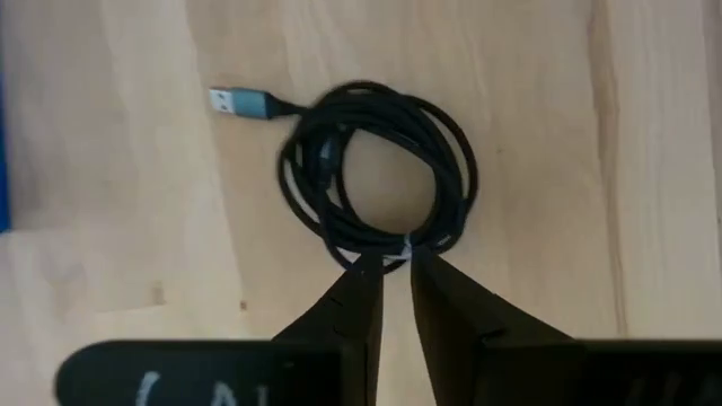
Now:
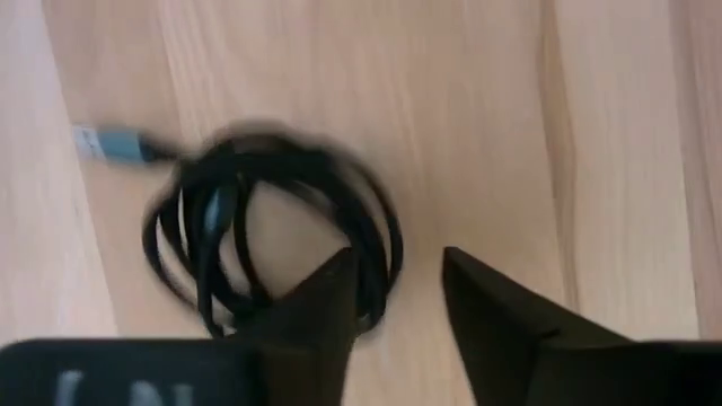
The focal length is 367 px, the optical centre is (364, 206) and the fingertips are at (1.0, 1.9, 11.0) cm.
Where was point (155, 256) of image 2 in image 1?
[284, 189]
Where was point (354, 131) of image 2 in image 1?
[436, 89]
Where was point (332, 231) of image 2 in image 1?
[417, 166]
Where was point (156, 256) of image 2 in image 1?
[285, 189]
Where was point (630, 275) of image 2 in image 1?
[661, 213]
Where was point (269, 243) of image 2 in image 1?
[363, 177]
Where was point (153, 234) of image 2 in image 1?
[282, 172]
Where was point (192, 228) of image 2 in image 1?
[310, 168]
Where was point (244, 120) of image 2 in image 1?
[346, 83]
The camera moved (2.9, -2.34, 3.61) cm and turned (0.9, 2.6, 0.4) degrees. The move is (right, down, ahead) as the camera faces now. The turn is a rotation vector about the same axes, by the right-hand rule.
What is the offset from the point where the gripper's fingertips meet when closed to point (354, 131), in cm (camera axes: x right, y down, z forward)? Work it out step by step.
Match in image 1: (436, 89)
Lens distortion: small
Without the rotation = (436, 89) rotated by (-0.9, -2.6, -0.4) degrees = (418, 96)
Disparity in x = 418 - 354 = 64 px
Pixels from centre = 418 - 364 = 54 px
Depth = (focal length × move right - pixels from centre × move ahead) / disparity = (367 × 2.9 - 54 × 3.61) / 64 = (1064.3 - 194.94) / 64 = 869.36 / 64 = 13.6 cm
Right of the camera = (x - centre x) × depth / focal length = (354 - 364) × 13.6 / 367 = -0.4 cm
Down from the camera = (y - centre y) × depth / focal length = (131 - 206) × 13.6 / 367 = -2.8 cm
From the fingertips = (right, down, depth) - fingertips = (-0.4, -2.8, 13.6) - (1.0, 1.9, 11.0) = (-1.4, -4.7, 2.6) cm
Between the fingers? no
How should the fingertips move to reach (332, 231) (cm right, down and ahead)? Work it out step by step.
Match in image 1: (417, 166)
Lens distortion: small
Without the rotation = (417, 166) rotated by (-0.9, -2.6, -0.4) degrees = (400, 172)
Disparity in x = 400 - 332 = 68 px
Pixels from centre = 400 - 364 = 36 px
Depth = (focal length × move right - pixels from centre × move ahead) / disparity = (367 × 2.9 - 36 × 3.61) / 68 = (1064.3 - 129.96) / 68 = 934.34 / 68 = 13.7 cm
Right of the camera = (x - centre x) × depth / focal length = (332 - 364) × 13.7 / 367 = -1.2 cm
Down from the camera = (y - centre y) × depth / focal length = (231 - 206) × 13.7 / 367 = 0.9 cm
From the fingertips = (right, down, depth) - fingertips = (-1.2, 0.9, 13.7) - (1.0, 1.9, 11.0) = (-2.2, -1.0, 2.7) cm
Between the fingers? no
